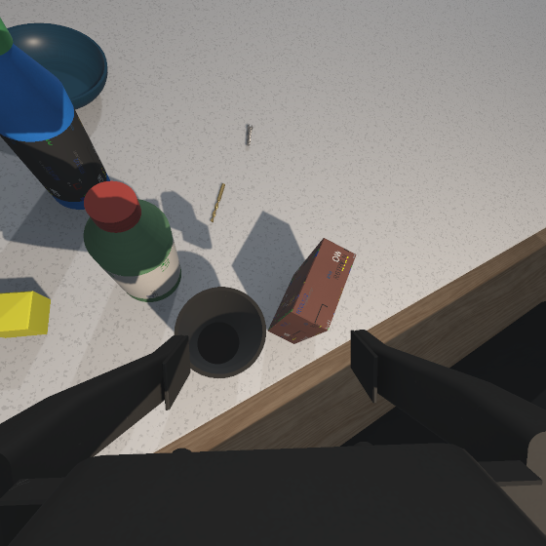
the cup at (221, 331) → the spot at (424, 210) length = 32.9 cm
shallower of the spot at (366, 275) and the block at (23, 314) = the block at (23, 314)
the bottle at (131, 242) depth = 19.8 cm
